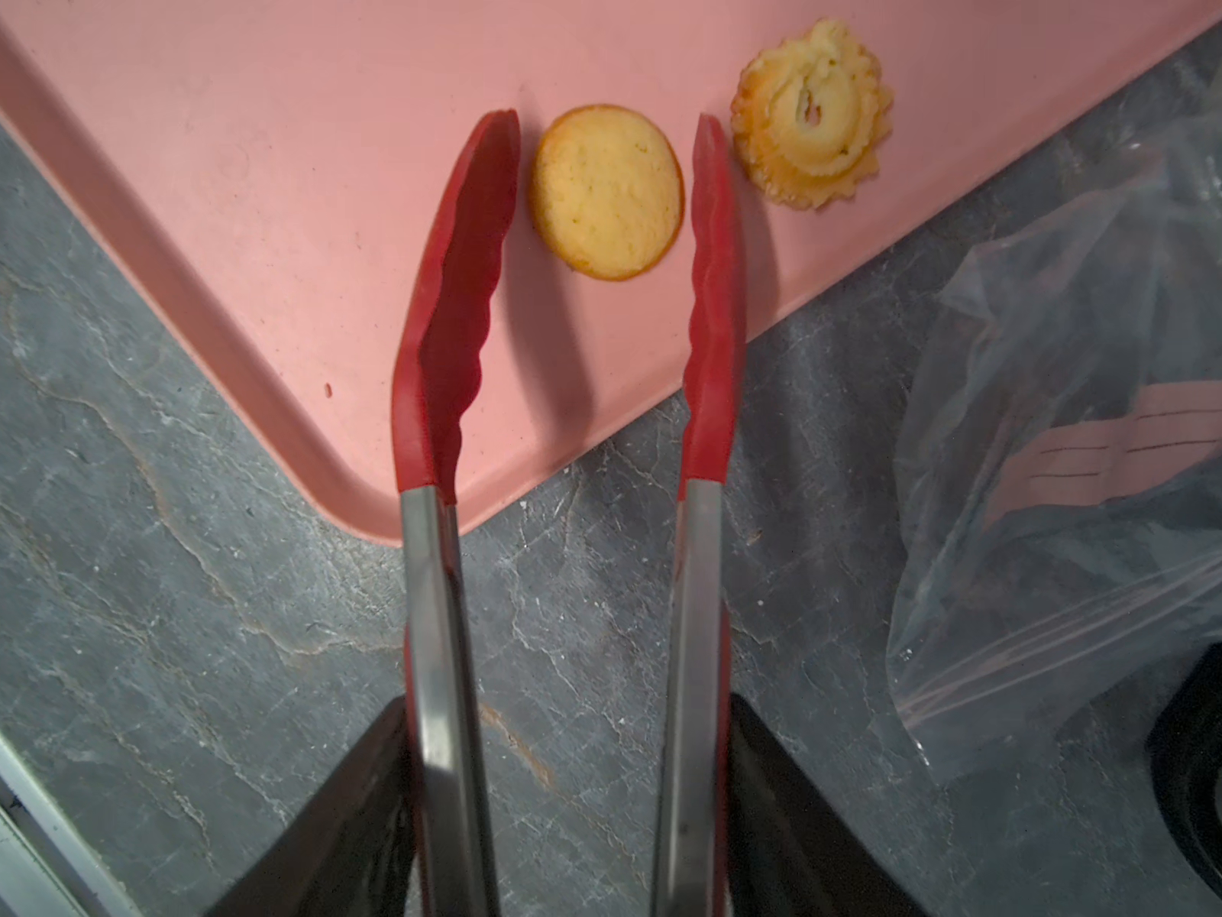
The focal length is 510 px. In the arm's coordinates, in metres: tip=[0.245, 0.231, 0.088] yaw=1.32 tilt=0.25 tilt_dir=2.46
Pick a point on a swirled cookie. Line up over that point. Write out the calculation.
Swirled cookie: at (812, 111)
Going straight down, the gripper lands at: (548, 551)
Gap right in the image ≈ 0.071 m
Gap up in the image ≈ 0.120 m
Image right, in the arm's axes = (cos(yaw), sin(yaw)) = (cos(1.32), sin(1.32)) = (0.248, 0.969)
Image up, in the arm's axes = (-sin(yaw), cos(yaw)) = (-0.969, 0.248)
Move = gap right × image right + gap up × image up = 0.071 × (0.248, 0.969) + 0.120 × (-0.969, 0.248) = (-0.099, 0.099) m
Target = tip + move = (0.245, 0.231) + (-0.099, 0.099) = (0.146, 0.330) m
Distance to move = √((-0.099)² + 0.099²) = 0.140 m
Lined up already (within 0.02 m)? 0.140 ≥ 0.02, so no
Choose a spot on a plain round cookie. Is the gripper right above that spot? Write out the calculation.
Plain round cookie: at (606, 189)
Going straight down, the gripper lands at: (548, 551)
Gap right in the image ≈ 0.015 m
Gap up in the image ≈ 0.101 m
Image right, in the arm's axes = (cos(yaw), sin(yaw)) = (cos(1.32), sin(1.32)) = (0.248, 0.969)
Image up, in the arm's axes = (-sin(yaw), cos(yaw)) = (-0.969, 0.248)
Move = gap right × image right + gap up × image up = 0.015 × (0.248, 0.969) + 0.101 × (-0.969, 0.248) = (-0.094, 0.040) m
Target = tip + move = (0.245, 0.231) + (-0.094, 0.040) = (0.151, 0.271) m
Distance to move = √((-0.094)² + 0.040²) = 0.102 m
Lined up (within 0.02 m)? 0.102 ≥ 0.02, so no
